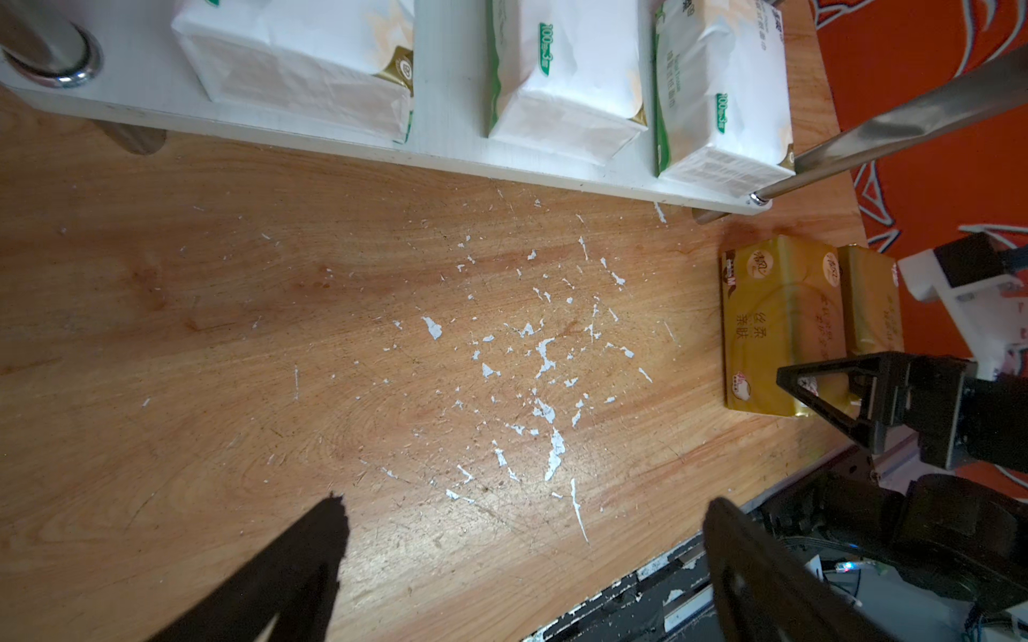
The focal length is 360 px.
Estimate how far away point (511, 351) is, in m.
0.291
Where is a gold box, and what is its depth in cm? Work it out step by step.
Position in the image: (779, 277)
Endpoints: (780, 236), (787, 415)
Apparent span = √((787 − 780)² + (415 − 236)²) = 179 px
True span ≈ 15.3 cm
Depth = focal length × true span ÷ apparent span = 360 × 15.3 ÷ 179 = 30.8 cm
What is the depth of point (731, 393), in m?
0.371
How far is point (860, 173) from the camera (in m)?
0.589
